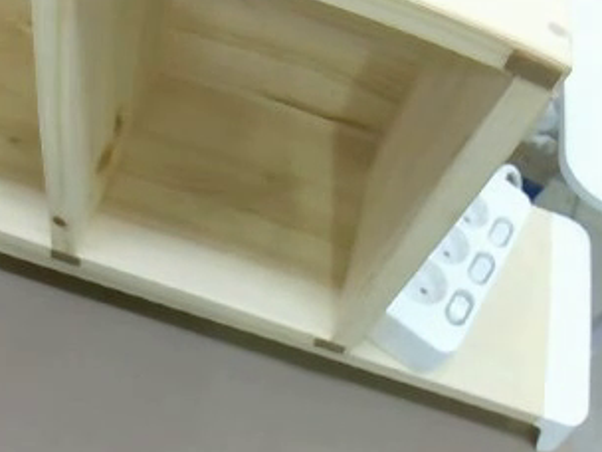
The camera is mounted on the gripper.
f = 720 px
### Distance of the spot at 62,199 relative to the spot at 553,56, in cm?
~28.2 cm.

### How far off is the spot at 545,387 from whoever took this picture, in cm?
~51.6 cm.

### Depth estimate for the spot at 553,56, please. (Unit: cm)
~25.8 cm.

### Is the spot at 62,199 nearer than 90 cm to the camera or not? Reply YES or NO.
YES.

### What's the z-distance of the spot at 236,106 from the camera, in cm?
~55.6 cm.

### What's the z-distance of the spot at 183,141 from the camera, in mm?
~527 mm.

